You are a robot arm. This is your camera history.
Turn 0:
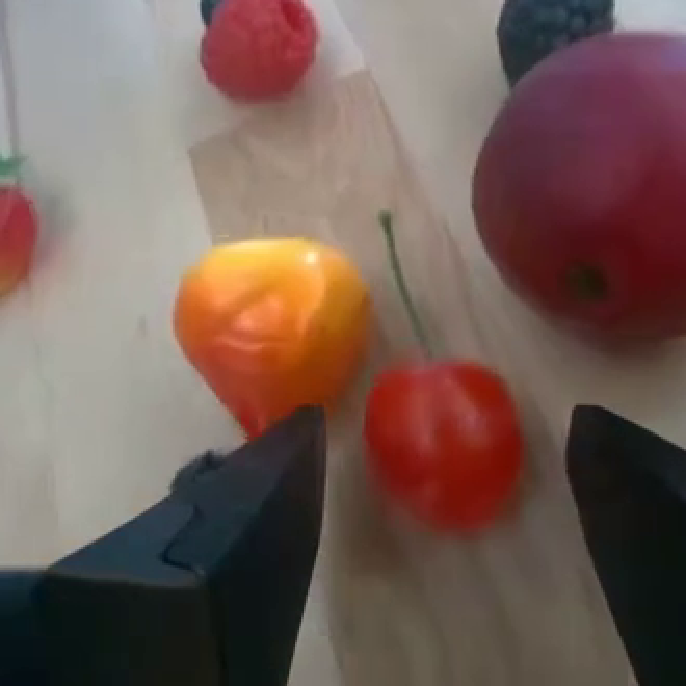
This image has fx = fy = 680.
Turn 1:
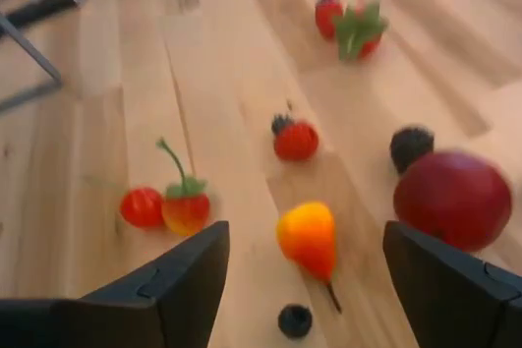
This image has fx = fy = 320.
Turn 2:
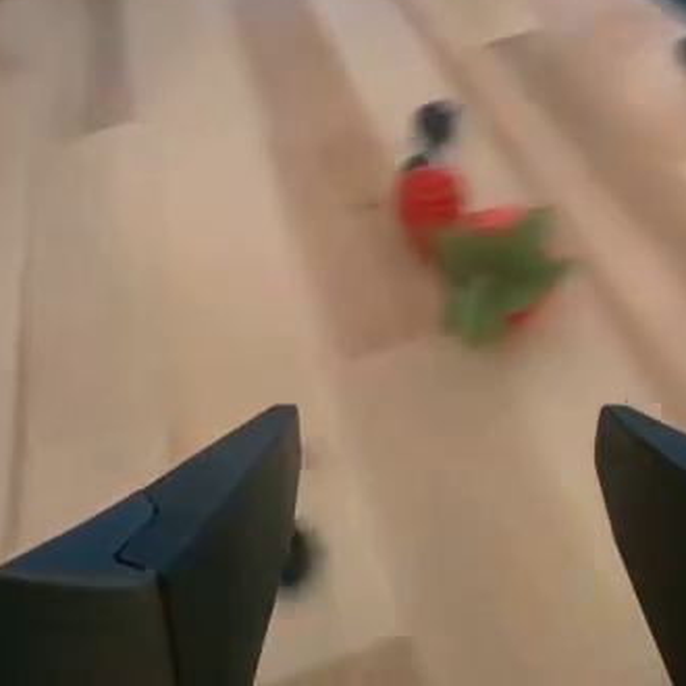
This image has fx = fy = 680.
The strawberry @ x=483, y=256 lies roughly 7.8 cm from the fingertips.
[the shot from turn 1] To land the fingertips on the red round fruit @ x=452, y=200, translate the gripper 5.8 cm to the right, 0.4 cm up and 2.0 cm forward.
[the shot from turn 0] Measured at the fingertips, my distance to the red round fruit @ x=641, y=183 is 4.8 cm.
